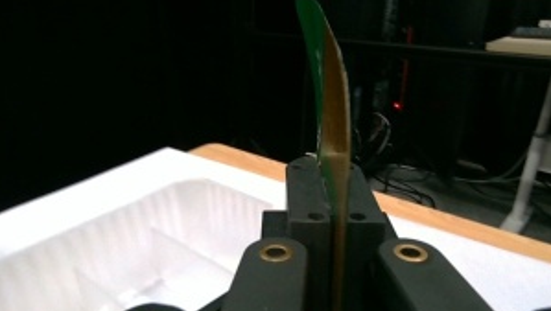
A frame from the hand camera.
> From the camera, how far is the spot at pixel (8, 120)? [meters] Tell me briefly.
Roughly 1.140 meters.
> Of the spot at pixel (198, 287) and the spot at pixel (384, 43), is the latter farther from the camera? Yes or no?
yes
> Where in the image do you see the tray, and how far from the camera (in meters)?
(78, 276), 0.335 meters
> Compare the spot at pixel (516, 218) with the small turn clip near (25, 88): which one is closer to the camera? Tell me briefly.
I don't see any small turn clip in this image.
